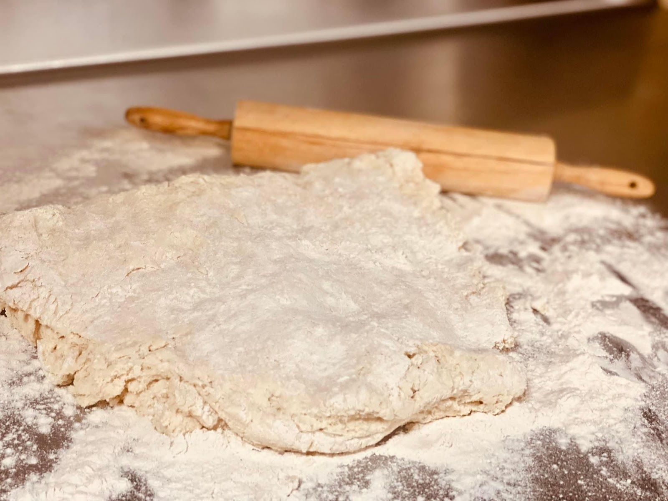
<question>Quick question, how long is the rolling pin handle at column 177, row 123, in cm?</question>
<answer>About 8.8 centimeters.</answer>
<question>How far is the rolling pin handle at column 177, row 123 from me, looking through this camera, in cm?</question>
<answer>About 88.9 centimeters.</answer>
